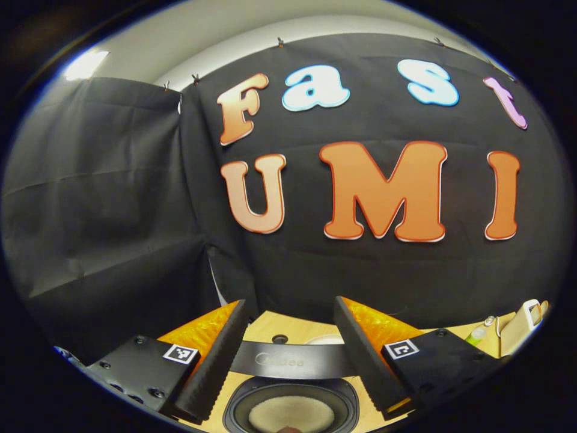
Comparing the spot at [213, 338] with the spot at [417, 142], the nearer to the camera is the spot at [213, 338].
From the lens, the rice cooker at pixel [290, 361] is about 100 millimetres away.
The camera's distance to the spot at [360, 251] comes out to 542 millimetres.
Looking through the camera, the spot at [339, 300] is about 132 millimetres away.
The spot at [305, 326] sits 602 millimetres from the camera.
